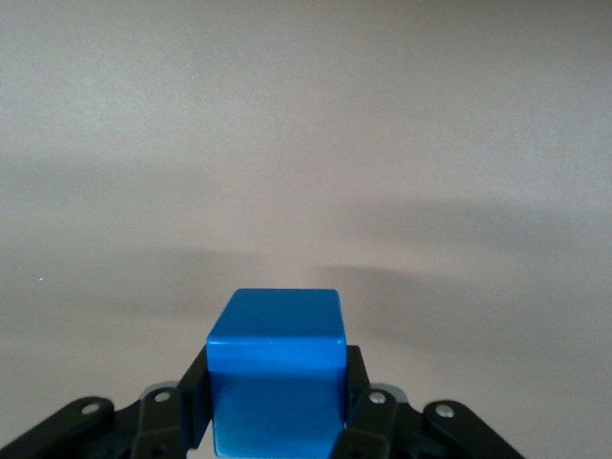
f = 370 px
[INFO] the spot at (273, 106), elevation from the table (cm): 0.0
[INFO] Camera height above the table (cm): 27.1
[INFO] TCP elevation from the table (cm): 12.2
